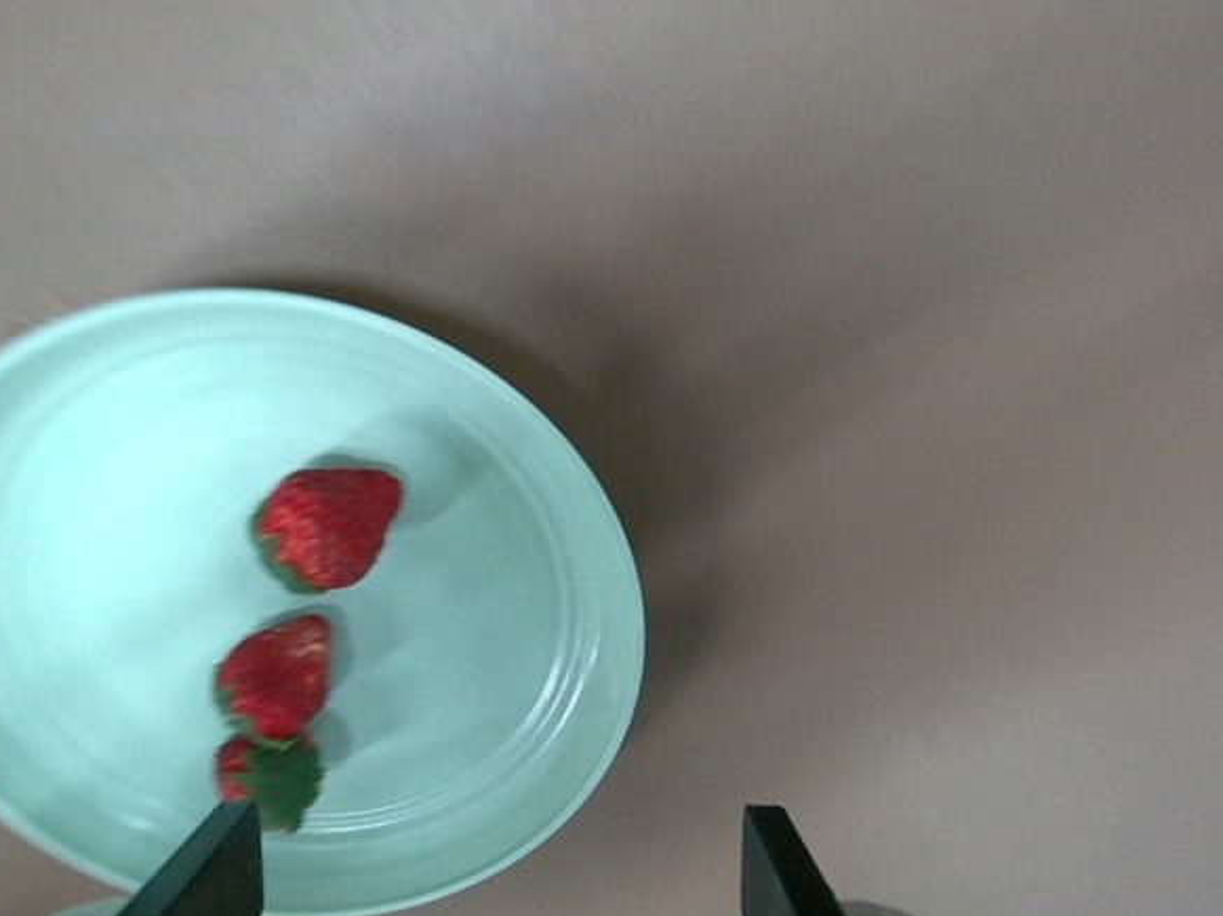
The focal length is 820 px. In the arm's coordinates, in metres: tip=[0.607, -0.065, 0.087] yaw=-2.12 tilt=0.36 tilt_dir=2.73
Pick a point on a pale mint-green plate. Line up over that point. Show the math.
Pale mint-green plate: pixel (508, 527)
Where the gripper would land: (505, 605)
Offset right in the picture ≈ 0.002 m
Offset up in the picture ≈ 0.025 m
Picture right, in the arm's axes = (cos(yaw), sin(yaw)) = (cos(-2.12), sin(-2.12)) = (-0.522, -0.853)
Picture up, in the arm's axes = (-sin(yaw), cos(yaw)) = (0.853, -0.522)
Move = offset right × picture right + offset up × picture up = 0.002 × (-0.522, -0.853) + 0.025 × (0.853, -0.522) = (0.020, -0.015) m
Target = tip + move = (0.607, -0.065) + (0.020, -0.015) = (0.627, -0.080) m
Length of the move = √(0.020² + (-0.015)²) = 0.025 m
Lined up before the move (within 0.02 m)? 0.025 ≥ 0.02, so no
